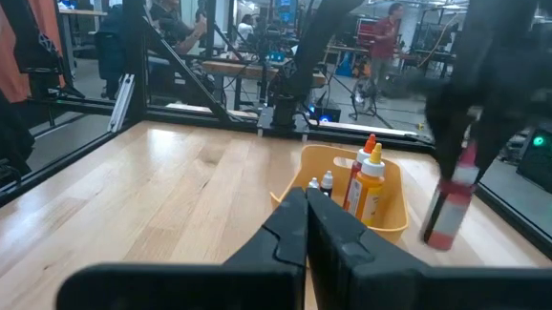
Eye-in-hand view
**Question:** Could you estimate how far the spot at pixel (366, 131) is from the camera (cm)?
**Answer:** Roughly 82.9 cm.

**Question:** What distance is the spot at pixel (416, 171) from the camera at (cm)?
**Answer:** It's about 64.9 cm away.

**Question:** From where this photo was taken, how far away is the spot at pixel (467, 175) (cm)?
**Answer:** Maybe 31.8 cm.

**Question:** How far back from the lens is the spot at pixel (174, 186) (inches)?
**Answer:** The spot at pixel (174, 186) sits about 18.8 in away.

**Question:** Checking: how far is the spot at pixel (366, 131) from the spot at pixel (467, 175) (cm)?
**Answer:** Straight line: 52.0 cm.

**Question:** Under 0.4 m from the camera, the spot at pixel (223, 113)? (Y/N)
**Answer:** N

